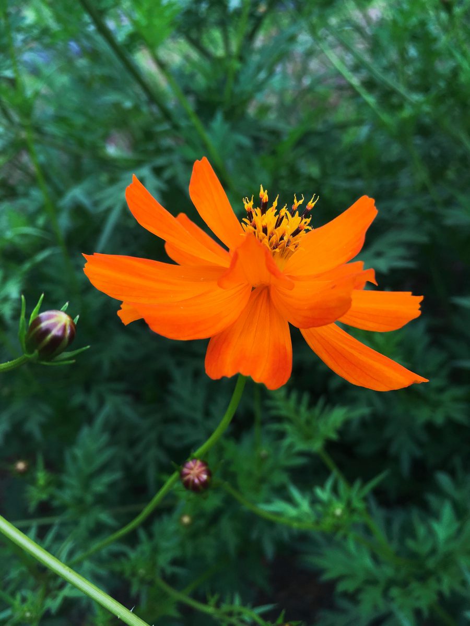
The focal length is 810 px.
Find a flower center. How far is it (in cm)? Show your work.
Pixel: (278, 223)
Opposite edges: (244, 217), (310, 229)
Size in pixels = √((310 − 244)² + (229 − 217)²) = 67 px
True size ≈ 1.3 cm
Depth = focal length × true size / size in pixels = 810 × 1.3 / 67 = 15.7 cm
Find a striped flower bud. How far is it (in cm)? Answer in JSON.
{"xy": [50, 334], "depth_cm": 12.9}
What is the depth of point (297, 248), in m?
0.15
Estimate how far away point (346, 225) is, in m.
0.14
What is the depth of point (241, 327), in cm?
13.2
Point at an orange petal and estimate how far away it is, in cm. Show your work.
Pixel: (168, 294)
Opposite edges: (84, 272), (238, 314)
Size in pixels = √((238 − 84)² + (314 − 272)²) = 160 px
True size ≈ 2.6 cm
Depth = focal length × true size / size in pixels = 810 × 2.6 / 160 = 13.2 cm
